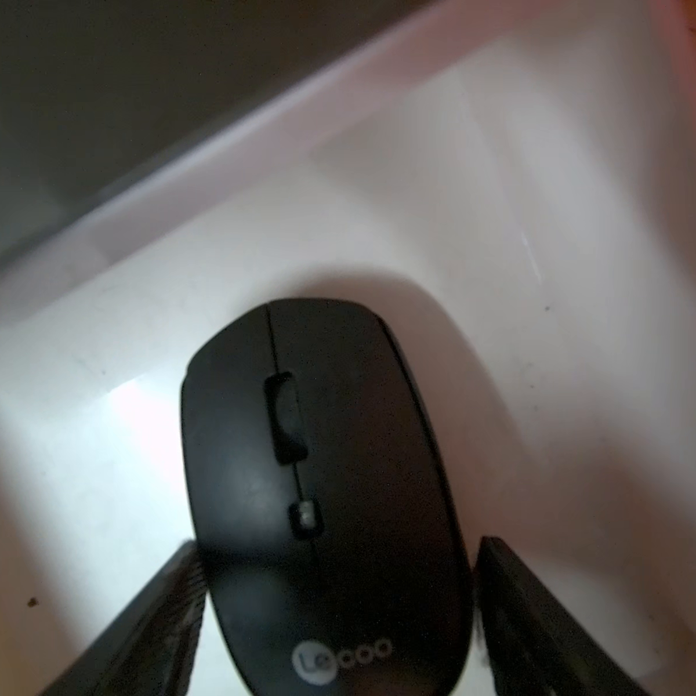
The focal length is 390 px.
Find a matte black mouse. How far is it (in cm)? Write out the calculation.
Position in the image: (311, 482)
Edges: (195, 540), (445, 476)
Apparent size = √((445 − 195)² + (540 − 476)²) = 258 px
Physical size ≈ 5.5 cm
Depth = focal length × physical size ÷ apparent size = 390 × 5.5 ÷ 258 = 8.3 cm
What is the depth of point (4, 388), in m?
0.113
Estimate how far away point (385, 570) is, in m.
0.078
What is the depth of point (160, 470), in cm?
11.0
